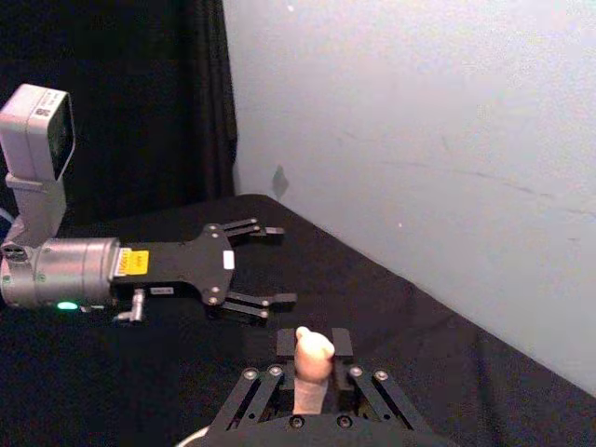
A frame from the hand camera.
Q1. Find the distance between the surface at [357, 87] and the camera. (Unit: centimeters)
A1. 53.1

Q2. Find the distance between the surface at [436, 258] and the camera. (Unit: centimeters)
A2. 48.3

Q3. Find the distance between the surface at [296, 178] and the camera. (Unit: centimeters)
A3. 72.6

Q4. Find the distance between the surface at [400, 31] and the camera. (Unit: centimeters)
A4. 44.7

Q5. Find the distance between the surface at [33, 108] and the camera. (Unit: centimeters)
A5. 19.1

Q6. Find the distance between the surface at [172, 397] and the camera. (Unit: centimeters)
A6. 34.4

